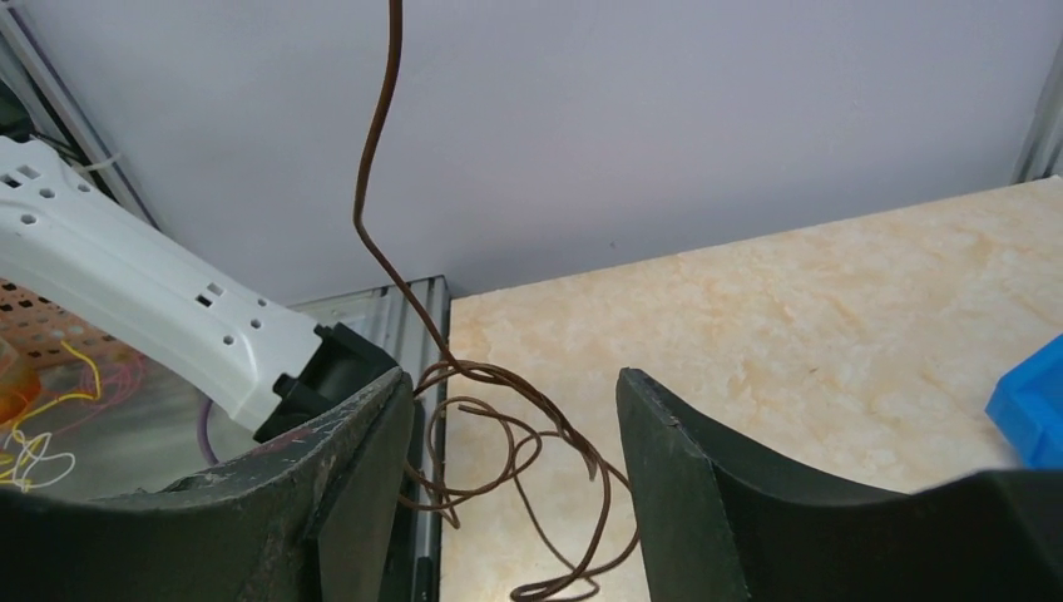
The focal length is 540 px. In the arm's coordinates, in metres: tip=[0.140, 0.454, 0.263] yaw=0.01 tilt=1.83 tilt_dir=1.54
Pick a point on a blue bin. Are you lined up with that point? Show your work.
Blue bin: at (1024, 408)
Where the gripper would land, going straight down: below the image
Gap right in the image ≈ 0.284 m
Gap up in the image ≈ 0.123 m
Image right, in the arm's axes = (cos(yaw), sin(yaw)) = (cos(0.01), sin(0.01)) = (1.000, 0.010)
Image up, in the arm's axes = (-sin(yaw), cos(yaw)) = (-0.010, 1.000)
Move = gap right × image right + gap up × image up = 0.284 × (1.000, 0.010) + 0.123 × (-0.010, 1.000) = (0.283, 0.126) m
Goal = tip + move = (0.140, 0.454) + (0.283, 0.126) = (0.423, 0.580) m
Distance to move = √(0.283² + 0.126²) = 0.310 m
Lined up (within 0.02 m)? 0.310 ≥ 0.02, so no
